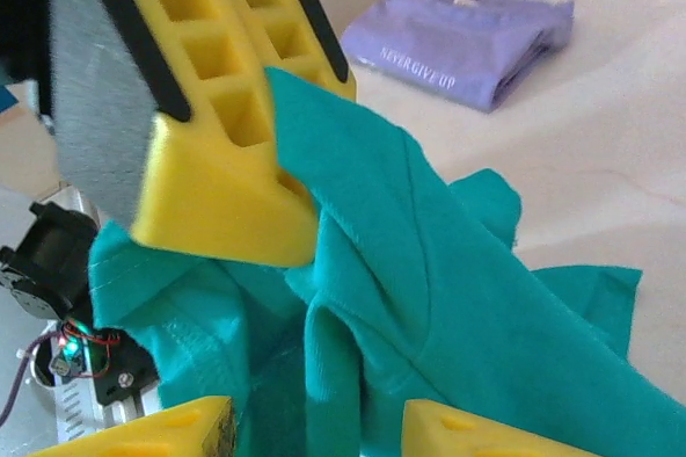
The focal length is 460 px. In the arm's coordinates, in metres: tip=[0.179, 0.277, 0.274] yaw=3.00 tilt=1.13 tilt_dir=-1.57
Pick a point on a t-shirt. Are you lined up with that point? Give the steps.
T-shirt: at (344, 362)
Spot straight below the gripper: (329, 430)
Gap right in the image ≈ 0.005 m
Gap up in the image ≈ 0.012 m
Image right, in the arm's axes = (cos(yaw), sin(yaw)) = (cos(3.00), sin(3.00)) = (-0.990, 0.141)
Image up, in the arm's axes = (-sin(yaw), cos(yaw)) = (-0.141, -0.990)
Move = gap right · image right + gap up · image up = 0.005 · (-0.990, 0.141) + 0.012 · (-0.141, -0.990) = (-0.007, -0.011) m
New position = tip + move = (0.179, 0.277) + (-0.007, -0.011) = (0.172, 0.266) m
Distance to move = √((-0.007)² + (-0.011)²) = 0.013 m
Lined up (within 0.02 m)? 0.013 < 0.02, so yes
